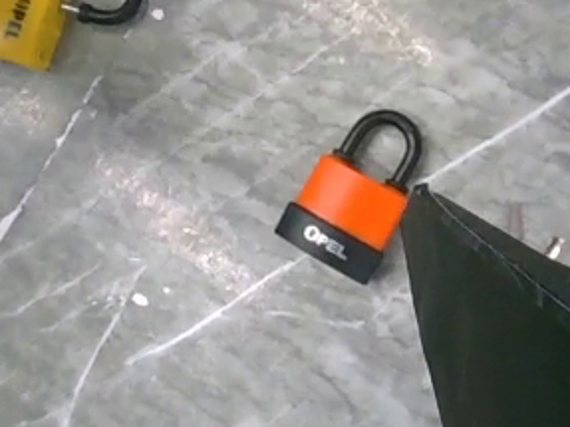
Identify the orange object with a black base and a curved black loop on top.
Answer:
It is a padlock.
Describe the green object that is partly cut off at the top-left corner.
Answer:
The object cut off at the top-left corner is yellow, not green, and it looks like a padlock with a black shackle.
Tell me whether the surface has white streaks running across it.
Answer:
Yes, white streaks run across the grey surface.
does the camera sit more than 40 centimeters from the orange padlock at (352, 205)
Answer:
No
